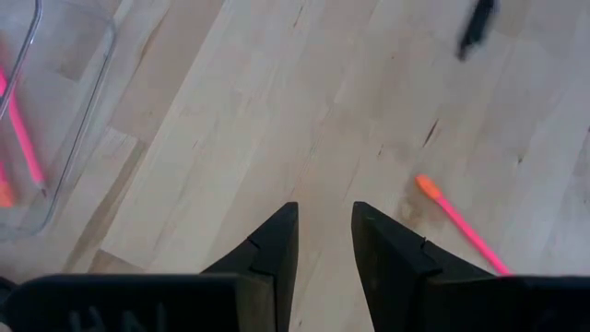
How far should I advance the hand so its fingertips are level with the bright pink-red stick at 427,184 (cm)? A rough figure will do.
17 cm
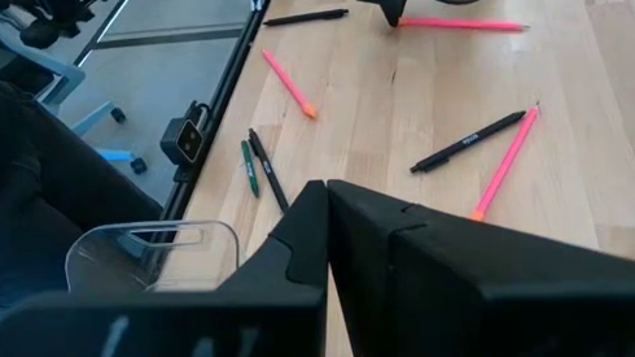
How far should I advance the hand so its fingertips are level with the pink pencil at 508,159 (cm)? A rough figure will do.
30 cm
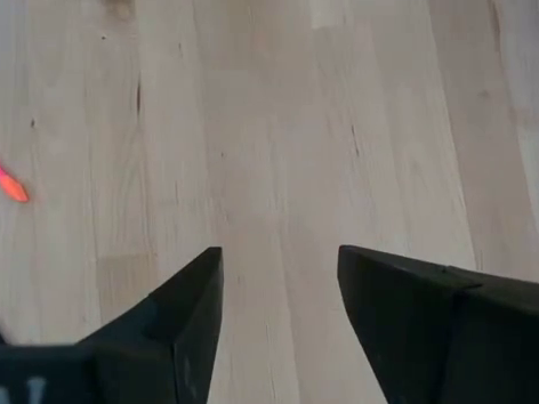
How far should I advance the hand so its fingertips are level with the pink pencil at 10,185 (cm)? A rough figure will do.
17 cm
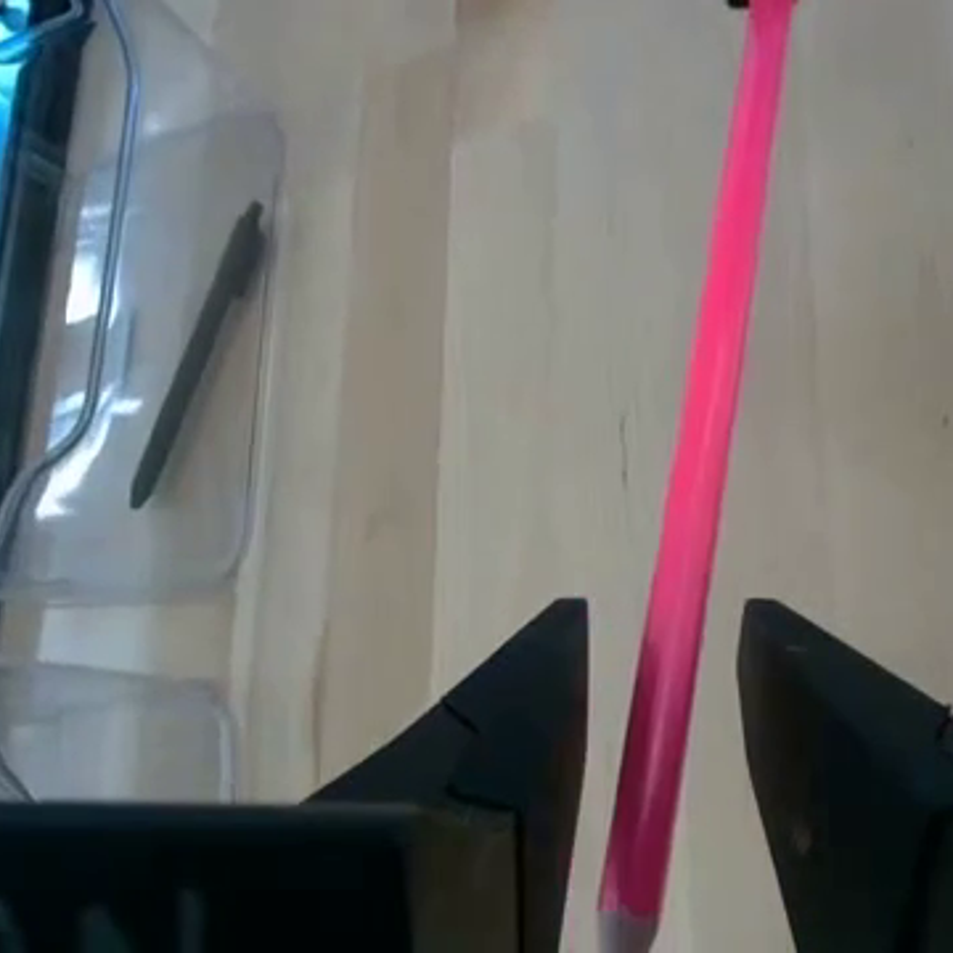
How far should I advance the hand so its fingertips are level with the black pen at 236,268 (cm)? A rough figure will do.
30 cm
